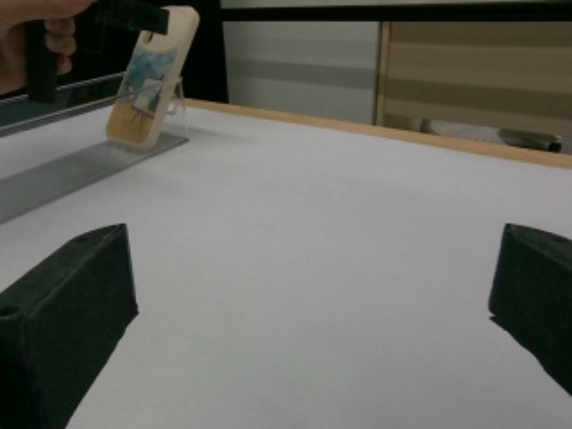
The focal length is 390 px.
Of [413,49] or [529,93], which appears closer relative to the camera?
[529,93]

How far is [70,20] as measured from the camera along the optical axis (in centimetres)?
32.7

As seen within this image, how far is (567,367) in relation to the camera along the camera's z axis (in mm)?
75

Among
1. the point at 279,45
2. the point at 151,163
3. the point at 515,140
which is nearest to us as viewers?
the point at 151,163

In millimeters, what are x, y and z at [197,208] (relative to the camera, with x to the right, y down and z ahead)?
(-74, -5, 323)

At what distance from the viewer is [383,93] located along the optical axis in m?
1.509

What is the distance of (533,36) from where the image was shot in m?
1.172

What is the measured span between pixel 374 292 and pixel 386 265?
0.091ft

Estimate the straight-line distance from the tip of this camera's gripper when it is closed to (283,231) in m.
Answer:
0.175

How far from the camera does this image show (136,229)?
11.70 inches

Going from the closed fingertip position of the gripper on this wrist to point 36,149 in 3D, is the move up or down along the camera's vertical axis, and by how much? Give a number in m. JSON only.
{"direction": "up", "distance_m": 0.064}

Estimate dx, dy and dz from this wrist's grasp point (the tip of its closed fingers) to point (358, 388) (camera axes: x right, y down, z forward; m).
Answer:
(0.026, 0.072, 0.062)

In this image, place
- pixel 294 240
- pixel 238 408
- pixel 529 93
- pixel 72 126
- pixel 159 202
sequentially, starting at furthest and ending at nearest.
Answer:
pixel 529 93 → pixel 72 126 → pixel 159 202 → pixel 294 240 → pixel 238 408

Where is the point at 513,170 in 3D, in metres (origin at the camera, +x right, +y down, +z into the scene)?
(0.208, -0.040, 0.358)

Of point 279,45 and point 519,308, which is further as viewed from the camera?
point 279,45

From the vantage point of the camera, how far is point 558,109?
48.53 inches

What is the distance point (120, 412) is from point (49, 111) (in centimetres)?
33.3

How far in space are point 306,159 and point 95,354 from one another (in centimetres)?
33.8

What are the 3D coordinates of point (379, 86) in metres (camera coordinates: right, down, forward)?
(0.359, -0.491, 1.499)

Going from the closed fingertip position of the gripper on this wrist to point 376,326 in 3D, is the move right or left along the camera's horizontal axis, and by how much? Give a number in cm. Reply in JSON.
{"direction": "right", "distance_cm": 4.1}

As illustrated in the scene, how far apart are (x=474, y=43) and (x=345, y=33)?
44.4 cm

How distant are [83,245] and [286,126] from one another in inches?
17.08

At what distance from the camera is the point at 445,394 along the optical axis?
0.559 ft

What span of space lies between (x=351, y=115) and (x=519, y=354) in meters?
1.471

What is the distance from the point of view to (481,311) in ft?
0.693

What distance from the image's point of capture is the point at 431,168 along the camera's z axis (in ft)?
1.205

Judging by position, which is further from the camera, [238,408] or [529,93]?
[529,93]
